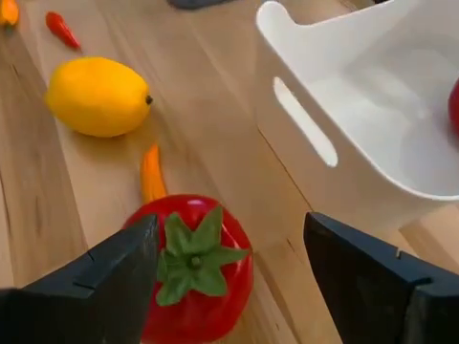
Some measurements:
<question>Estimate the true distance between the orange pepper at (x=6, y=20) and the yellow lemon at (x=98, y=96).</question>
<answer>0.172 meters</answer>
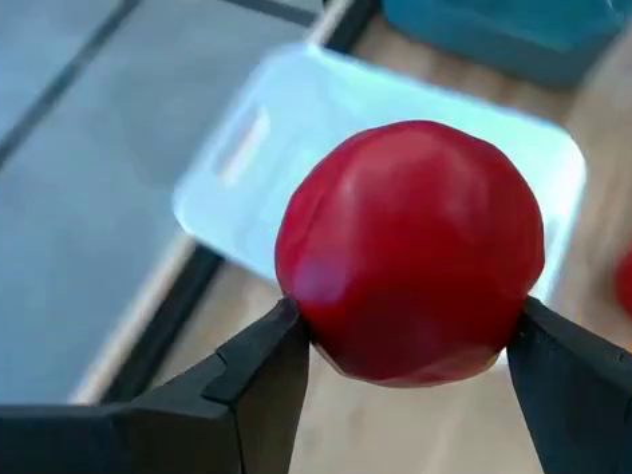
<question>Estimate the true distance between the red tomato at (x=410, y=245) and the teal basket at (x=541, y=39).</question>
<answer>0.268 meters</answer>
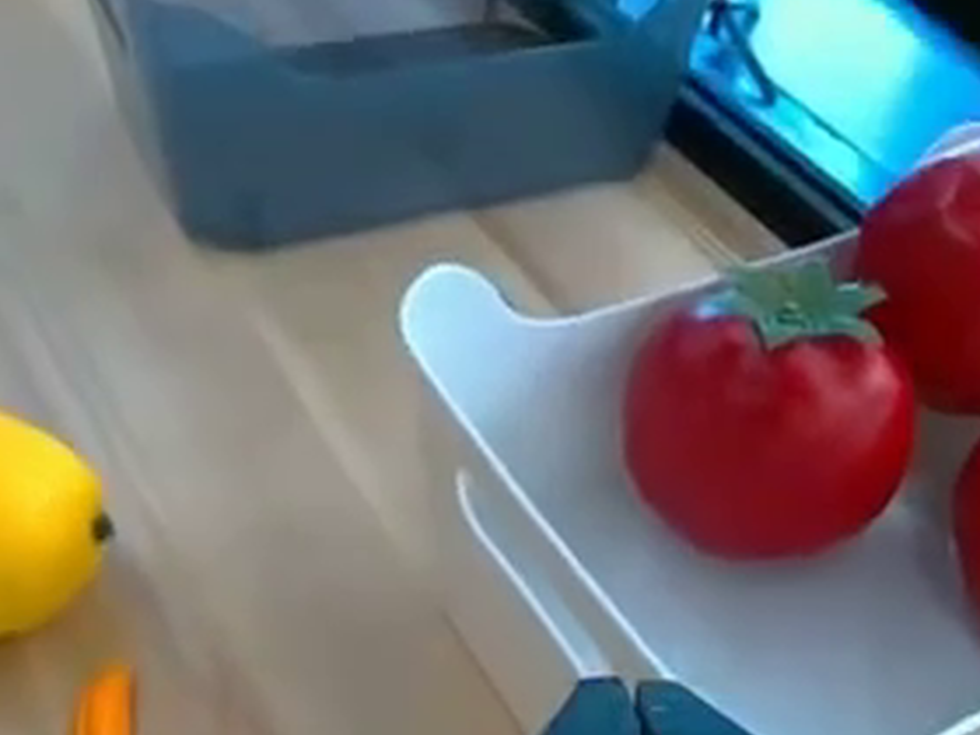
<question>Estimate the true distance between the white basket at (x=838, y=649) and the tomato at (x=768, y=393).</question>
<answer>0.070 meters</answer>
